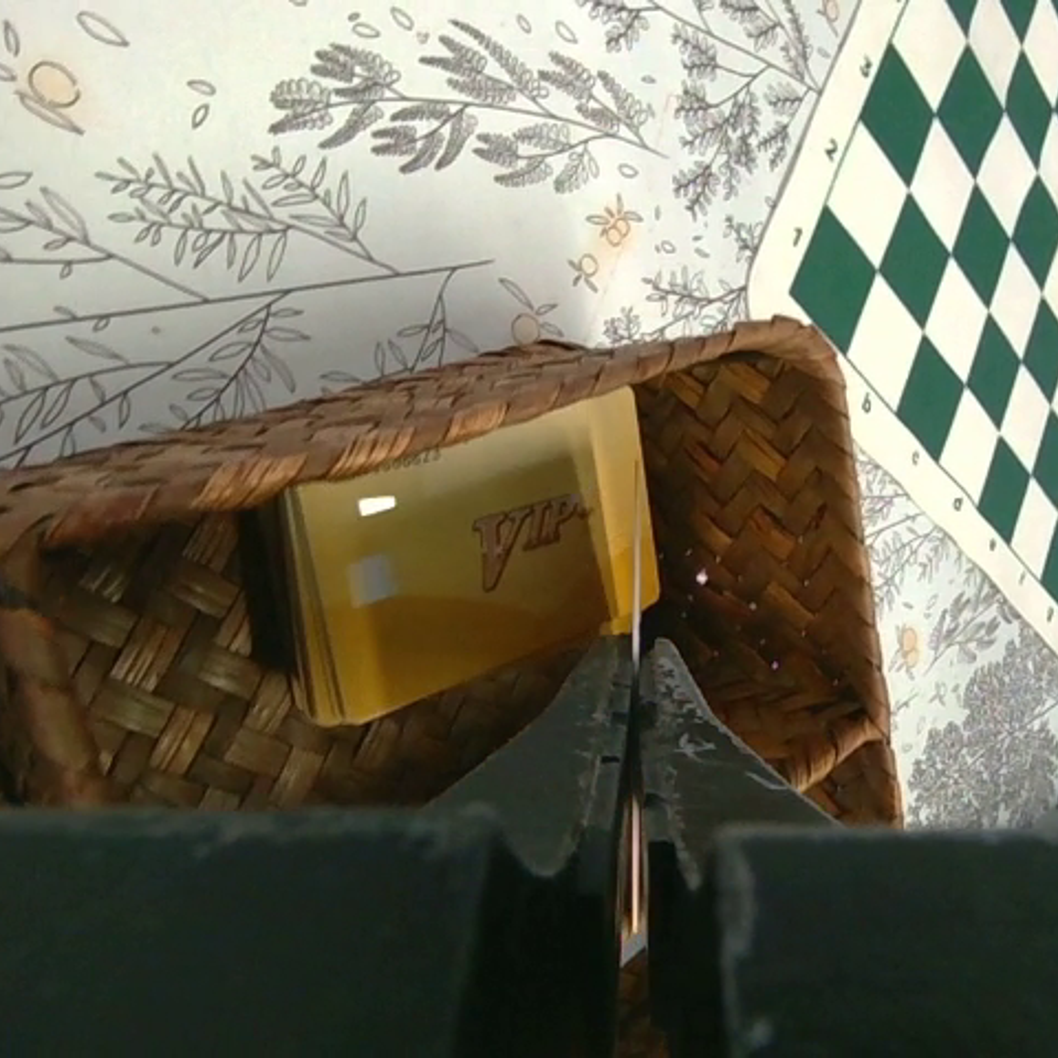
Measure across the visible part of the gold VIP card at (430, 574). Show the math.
Actual span ≈ 8.6 cm
Edges: (279, 620), (646, 509)
Apparent span = sqrt((646 - 279)^2 + (620 - 509)^2) = 383 px
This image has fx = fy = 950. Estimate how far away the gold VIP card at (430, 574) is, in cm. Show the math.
Distance = focal length * actual span / apparent span = 950 * 8.6 / 383 = 21.3 cm
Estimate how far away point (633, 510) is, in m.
0.226
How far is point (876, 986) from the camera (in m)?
0.031
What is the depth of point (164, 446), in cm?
15.6
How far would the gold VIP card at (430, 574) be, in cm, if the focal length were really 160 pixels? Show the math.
Distance = focal length * actual span / apparent span = 160 * 8.6 / 383 = 3.6 cm
